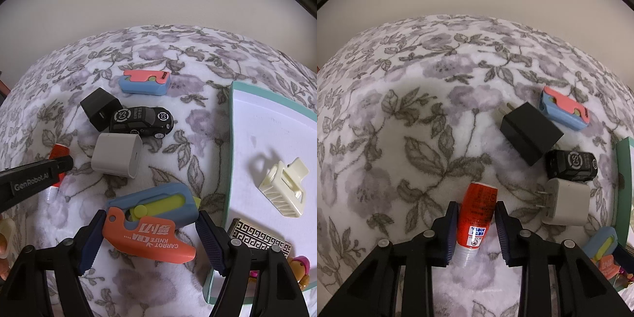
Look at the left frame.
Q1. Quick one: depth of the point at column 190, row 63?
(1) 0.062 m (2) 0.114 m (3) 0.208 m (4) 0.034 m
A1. 3

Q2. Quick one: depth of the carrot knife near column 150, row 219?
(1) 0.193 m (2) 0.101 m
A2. 2

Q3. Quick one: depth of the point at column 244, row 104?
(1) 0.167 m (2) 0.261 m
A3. 1

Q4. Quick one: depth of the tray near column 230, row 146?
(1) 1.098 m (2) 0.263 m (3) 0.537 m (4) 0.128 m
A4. 4

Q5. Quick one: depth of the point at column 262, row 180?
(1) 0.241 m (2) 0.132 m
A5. 2

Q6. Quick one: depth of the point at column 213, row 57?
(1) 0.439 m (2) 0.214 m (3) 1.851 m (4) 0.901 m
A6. 2

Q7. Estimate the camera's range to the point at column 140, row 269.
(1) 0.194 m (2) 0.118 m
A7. 2

